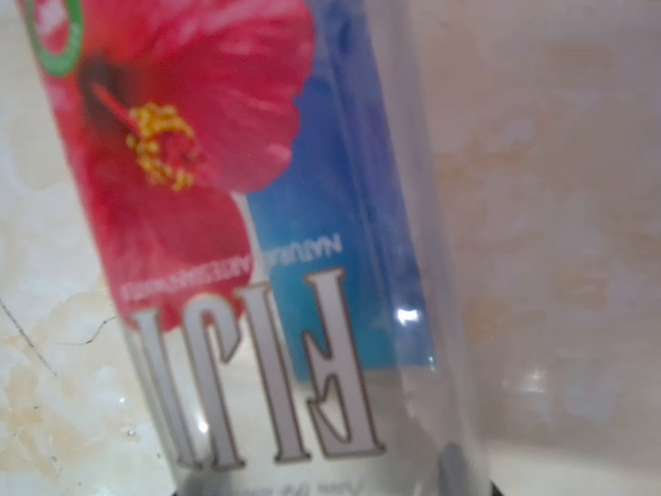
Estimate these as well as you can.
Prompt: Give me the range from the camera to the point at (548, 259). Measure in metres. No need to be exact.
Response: 0.09 m

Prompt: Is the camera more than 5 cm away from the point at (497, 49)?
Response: yes

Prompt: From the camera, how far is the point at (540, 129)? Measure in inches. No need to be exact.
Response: 3 in

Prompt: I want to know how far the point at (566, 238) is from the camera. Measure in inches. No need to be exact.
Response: 4 in

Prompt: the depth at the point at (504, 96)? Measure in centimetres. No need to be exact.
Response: 9 cm

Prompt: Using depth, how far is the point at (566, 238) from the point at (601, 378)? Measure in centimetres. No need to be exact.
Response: 4 cm

